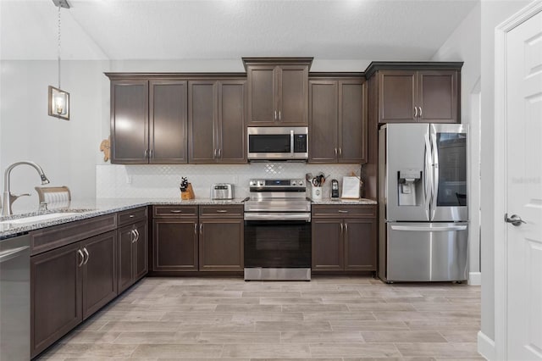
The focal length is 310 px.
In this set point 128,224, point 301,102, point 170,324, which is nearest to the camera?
point 170,324

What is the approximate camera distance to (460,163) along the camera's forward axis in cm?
354

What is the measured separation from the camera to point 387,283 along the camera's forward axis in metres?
3.57

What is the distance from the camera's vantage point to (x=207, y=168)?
440 cm

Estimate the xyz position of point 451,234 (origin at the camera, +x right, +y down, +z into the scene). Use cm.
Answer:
(207, 61, 353)

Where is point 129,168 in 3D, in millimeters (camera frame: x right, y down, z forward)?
(-2037, -176, 4430)

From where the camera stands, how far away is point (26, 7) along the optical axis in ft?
12.8

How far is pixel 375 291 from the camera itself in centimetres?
331

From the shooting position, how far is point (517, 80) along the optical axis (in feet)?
6.15

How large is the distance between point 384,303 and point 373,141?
1.87 metres

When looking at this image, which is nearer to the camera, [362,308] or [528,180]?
[528,180]

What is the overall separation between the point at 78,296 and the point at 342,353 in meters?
2.00

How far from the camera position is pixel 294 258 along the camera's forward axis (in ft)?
12.1

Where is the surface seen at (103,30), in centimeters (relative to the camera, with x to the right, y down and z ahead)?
(-209, -188, 386)

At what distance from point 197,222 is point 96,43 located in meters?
2.82

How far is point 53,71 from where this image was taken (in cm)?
450

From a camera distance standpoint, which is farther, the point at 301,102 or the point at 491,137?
the point at 301,102

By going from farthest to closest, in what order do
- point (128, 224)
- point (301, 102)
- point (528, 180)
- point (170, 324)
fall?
point (301, 102)
point (128, 224)
point (170, 324)
point (528, 180)

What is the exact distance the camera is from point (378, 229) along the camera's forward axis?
3.73 metres

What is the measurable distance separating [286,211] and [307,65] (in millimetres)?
1843

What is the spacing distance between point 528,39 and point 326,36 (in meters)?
2.48

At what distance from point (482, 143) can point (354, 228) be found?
6.01 ft

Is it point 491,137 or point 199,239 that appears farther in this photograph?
point 199,239
